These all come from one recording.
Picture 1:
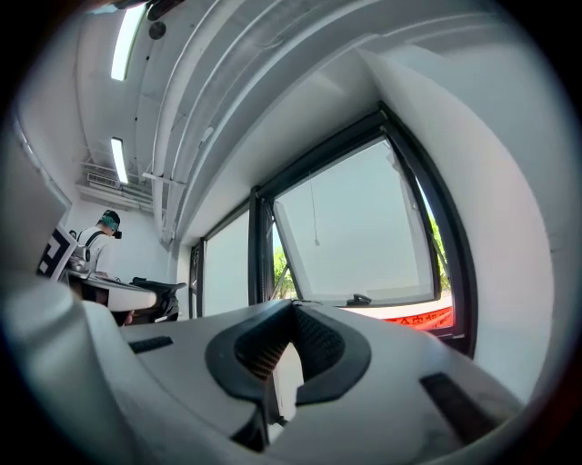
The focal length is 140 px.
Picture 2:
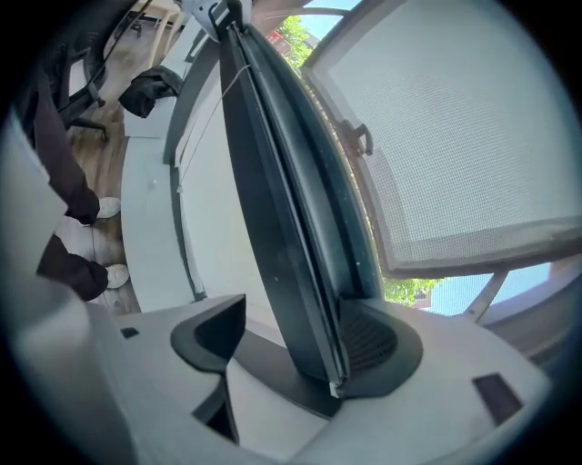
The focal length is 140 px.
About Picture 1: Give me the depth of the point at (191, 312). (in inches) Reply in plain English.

The camera is separated from the point at (191, 312) by 93.2 in.

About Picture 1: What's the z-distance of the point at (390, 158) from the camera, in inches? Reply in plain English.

The range from the camera to the point at (390, 158) is 19.9 in.

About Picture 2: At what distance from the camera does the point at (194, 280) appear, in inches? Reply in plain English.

By my estimate, the point at (194, 280) is 26.1 in from the camera.

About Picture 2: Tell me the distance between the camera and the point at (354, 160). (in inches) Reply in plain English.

The point at (354, 160) sits 13.2 in from the camera.

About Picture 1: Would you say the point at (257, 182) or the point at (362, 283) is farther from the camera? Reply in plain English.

Between the point at (257, 182) and the point at (362, 283), the more distant from the lens is the point at (257, 182).

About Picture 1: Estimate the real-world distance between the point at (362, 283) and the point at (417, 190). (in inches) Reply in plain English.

Measured point to point, the point at (362, 283) and the point at (417, 190) are 20.1 in apart.

